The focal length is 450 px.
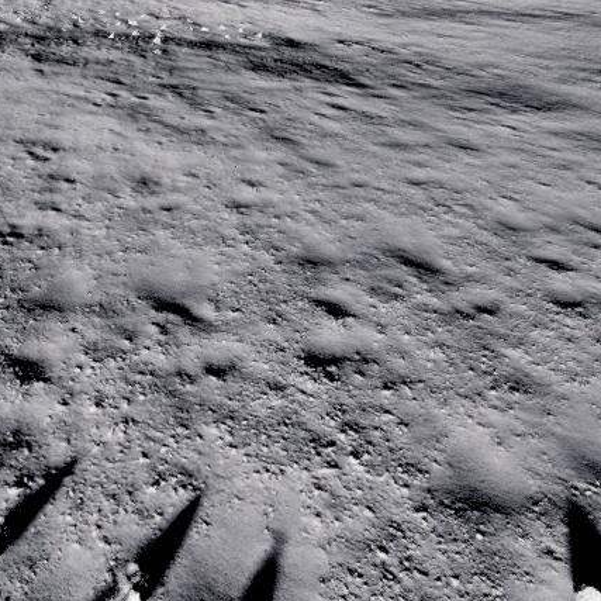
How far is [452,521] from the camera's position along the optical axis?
461cm

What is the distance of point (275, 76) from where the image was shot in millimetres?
15733

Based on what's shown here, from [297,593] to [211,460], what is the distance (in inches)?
55.9

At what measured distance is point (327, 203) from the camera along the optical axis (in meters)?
9.08

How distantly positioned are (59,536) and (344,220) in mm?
6593

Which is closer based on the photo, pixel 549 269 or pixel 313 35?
pixel 549 269

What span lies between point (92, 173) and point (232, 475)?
24.3 ft

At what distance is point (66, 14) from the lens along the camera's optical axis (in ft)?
70.8

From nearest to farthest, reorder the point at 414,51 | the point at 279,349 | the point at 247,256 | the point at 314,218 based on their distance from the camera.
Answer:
the point at 279,349
the point at 247,256
the point at 314,218
the point at 414,51

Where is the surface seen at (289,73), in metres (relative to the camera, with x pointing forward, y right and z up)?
(16.13, -0.45, 8.43)

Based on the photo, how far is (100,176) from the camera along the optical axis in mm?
9123

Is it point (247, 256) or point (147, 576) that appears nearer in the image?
point (147, 576)

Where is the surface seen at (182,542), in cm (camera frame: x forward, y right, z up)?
(416, -108, -217)

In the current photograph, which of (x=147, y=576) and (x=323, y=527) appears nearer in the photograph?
(x=147, y=576)

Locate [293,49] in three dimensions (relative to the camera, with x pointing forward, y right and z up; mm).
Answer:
(19070, -345, 11047)

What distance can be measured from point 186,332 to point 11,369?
2155mm

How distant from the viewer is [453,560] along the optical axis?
171 inches

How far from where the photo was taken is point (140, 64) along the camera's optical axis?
15818 mm

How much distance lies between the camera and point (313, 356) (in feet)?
19.6

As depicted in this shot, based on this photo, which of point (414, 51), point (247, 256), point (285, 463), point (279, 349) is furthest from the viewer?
point (414, 51)

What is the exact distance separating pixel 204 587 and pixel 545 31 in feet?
103

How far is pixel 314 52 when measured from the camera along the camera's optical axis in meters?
18.9

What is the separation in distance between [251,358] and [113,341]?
184cm
